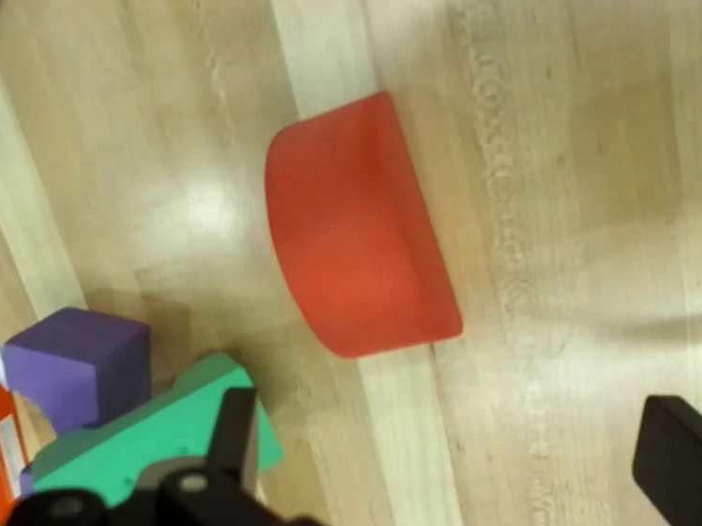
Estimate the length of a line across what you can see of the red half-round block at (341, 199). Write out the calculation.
True size ≈ 7.4 cm
Edge pixels: (315, 116), (389, 351)
Apparent size = sqrt((389 - 315)^2 + (351 - 116)^2) = 246 px
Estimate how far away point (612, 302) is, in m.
0.213
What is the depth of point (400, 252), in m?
0.186
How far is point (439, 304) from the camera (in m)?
0.205
